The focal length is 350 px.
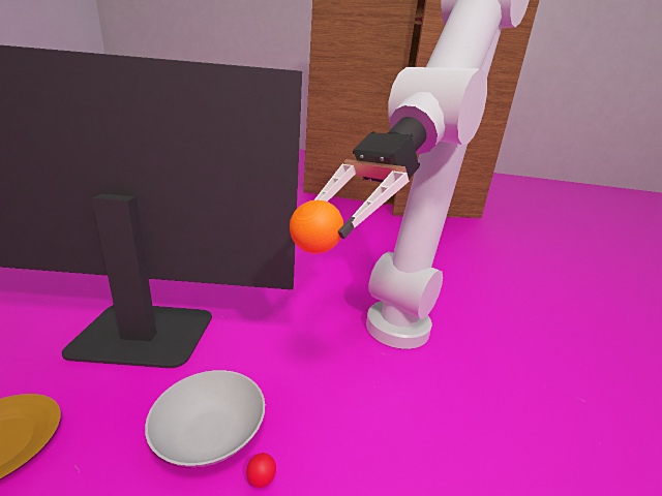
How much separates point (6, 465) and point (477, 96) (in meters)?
0.78

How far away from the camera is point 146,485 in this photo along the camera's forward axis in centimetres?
42.8

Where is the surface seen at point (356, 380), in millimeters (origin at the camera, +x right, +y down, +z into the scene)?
(44, 233, 612)

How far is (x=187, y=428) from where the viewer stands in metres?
0.50

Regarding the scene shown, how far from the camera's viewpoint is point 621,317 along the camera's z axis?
0.88 m

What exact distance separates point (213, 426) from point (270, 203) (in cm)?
34.3

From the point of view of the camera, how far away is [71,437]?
477 millimetres

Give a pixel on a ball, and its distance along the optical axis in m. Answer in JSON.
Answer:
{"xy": [261, 470], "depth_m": 0.422}

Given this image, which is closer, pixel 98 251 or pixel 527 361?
pixel 98 251

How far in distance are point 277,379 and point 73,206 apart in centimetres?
44.3

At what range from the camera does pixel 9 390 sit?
539 mm

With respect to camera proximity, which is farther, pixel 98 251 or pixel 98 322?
pixel 98 322

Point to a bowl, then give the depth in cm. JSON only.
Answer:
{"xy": [205, 419], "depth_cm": 51.4}

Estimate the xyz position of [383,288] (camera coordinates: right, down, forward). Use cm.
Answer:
(10.3, 8.0, 68.8)

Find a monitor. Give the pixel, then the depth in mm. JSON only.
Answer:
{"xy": [153, 183], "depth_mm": 554}

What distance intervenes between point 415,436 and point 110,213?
0.58m

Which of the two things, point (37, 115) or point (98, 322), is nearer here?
point (37, 115)

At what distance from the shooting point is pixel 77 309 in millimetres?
735

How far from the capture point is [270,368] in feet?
2.04

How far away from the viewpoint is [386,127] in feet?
4.96
